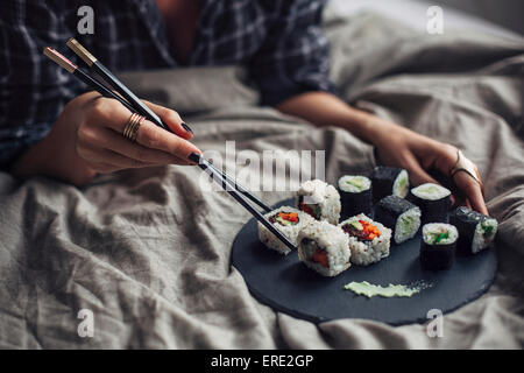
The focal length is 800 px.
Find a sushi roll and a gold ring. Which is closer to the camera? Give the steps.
Sushi roll: at (324, 248), depth ≈ 54.7 cm
Gold ring: at (465, 168), depth ≈ 62.0 cm
Comparison: 54.7 < 62.0
Closer to the camera: sushi roll
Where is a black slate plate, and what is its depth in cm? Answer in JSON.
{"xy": [348, 304], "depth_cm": 53.0}
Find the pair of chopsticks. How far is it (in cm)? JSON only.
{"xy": [155, 119], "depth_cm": 56.3}
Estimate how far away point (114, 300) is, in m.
0.54
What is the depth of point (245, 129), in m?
0.72
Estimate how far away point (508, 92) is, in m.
0.74
